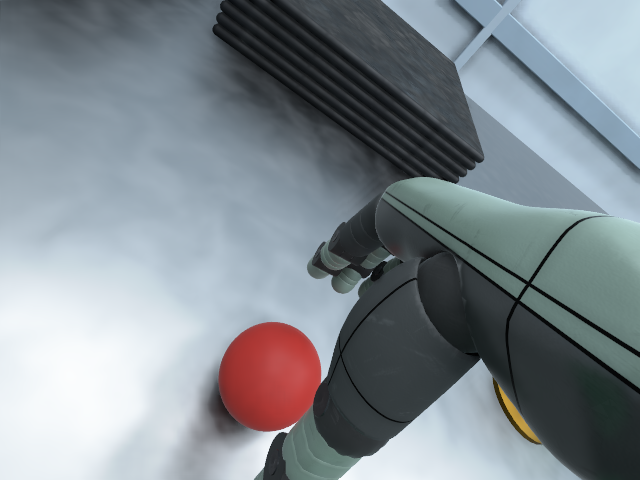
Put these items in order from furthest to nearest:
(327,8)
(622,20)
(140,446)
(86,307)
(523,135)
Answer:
(523,135)
(622,20)
(327,8)
(86,307)
(140,446)

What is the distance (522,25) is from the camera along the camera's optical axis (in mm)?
1263

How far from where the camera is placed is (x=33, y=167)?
25.5cm

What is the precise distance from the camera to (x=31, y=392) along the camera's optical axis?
0.602 feet

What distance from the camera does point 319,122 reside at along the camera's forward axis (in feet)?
1.801

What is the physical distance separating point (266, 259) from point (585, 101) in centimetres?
162.1

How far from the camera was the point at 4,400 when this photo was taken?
0.176 m

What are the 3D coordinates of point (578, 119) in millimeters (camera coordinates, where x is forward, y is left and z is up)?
(1427, -1097, 512)

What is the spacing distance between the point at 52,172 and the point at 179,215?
96 mm

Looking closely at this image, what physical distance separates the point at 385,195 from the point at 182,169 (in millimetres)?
254

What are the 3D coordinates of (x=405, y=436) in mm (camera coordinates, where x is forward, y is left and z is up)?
(295, -75, -172)

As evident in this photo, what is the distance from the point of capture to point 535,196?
3.413 ft

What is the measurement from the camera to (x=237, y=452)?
0.719ft

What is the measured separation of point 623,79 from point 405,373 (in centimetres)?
180.1

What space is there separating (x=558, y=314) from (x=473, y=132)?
2.113ft

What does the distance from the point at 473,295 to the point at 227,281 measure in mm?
241

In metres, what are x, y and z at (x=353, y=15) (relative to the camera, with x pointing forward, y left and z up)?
(0.643, -0.064, 0.430)

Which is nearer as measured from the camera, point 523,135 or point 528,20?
point 528,20

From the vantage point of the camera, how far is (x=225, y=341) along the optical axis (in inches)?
10.13

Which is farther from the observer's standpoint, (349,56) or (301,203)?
(349,56)

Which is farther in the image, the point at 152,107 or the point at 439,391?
the point at 152,107

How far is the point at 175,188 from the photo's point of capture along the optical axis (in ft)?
1.034

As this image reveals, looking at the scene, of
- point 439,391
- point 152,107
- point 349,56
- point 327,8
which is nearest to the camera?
point 439,391
